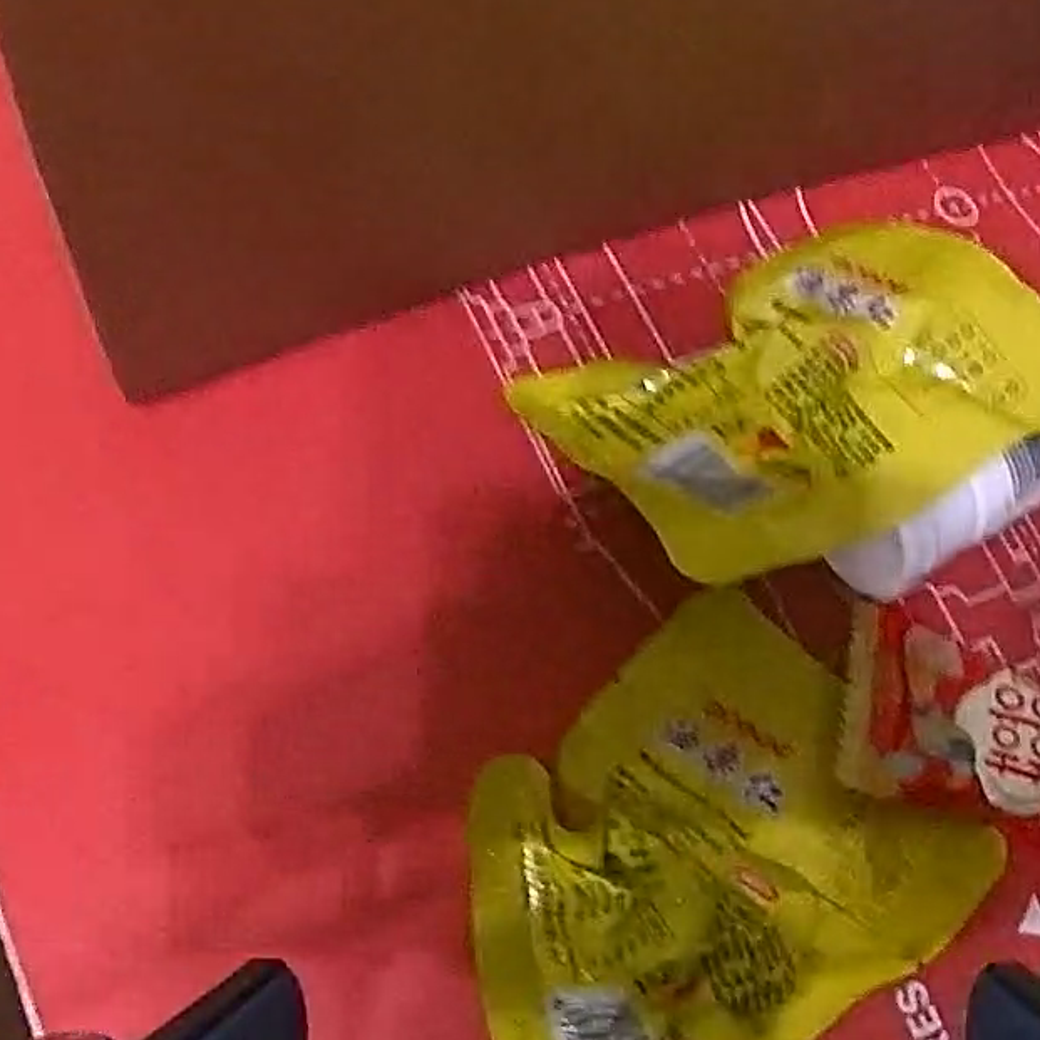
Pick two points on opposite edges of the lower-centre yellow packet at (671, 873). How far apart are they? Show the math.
Actual size ~ 6.9 cm
Opposite edges: (560, 755), (820, 1030)
Apparent size = sqrt((820 - 560)**2 + (1030 - 755)**2) = 378 px
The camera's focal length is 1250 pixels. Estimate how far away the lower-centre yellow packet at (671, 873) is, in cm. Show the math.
Depth = focal length * actual size / apparent size = 1250 * 6.9 / 378 = 22.8 cm
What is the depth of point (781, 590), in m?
0.252
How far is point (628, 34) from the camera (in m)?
0.207
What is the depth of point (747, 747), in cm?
23.4
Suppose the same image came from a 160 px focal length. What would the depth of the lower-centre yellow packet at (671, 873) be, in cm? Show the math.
Depth = focal length * actual size / apparent size = 160 * 6.9 / 378 = 2.9 cm
